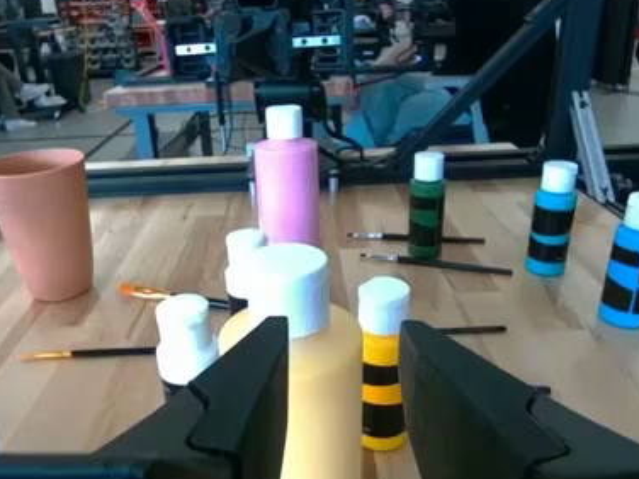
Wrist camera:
If I poke the right side of the orange cup, as seen in the image, does it move closer to the tall pink bottle @ 286,153? No.
With view-space z negative in front of the camera, would the orange cup or the striped yellow-and-black small bottle @ 384,293 have a z of smaller magnitude? Answer the striped yellow-and-black small bottle @ 384,293 or the orange cup. The striped yellow-and-black small bottle.
Quick one, camera's view: which side of the orange cup is farther from the gripper, left or right? Left.
Dragging both straight at the camera, does the orange cup reach it before the striped yellow-and-black small bottle @ 384,293? No.
Wedging a spacer between the striped yellow-and-black small bottle @ 384,293 and the tall pink bottle @ 286,153, should it be placed just left or right of the striped yellow-and-black small bottle @ 384,293 in the image? Left.
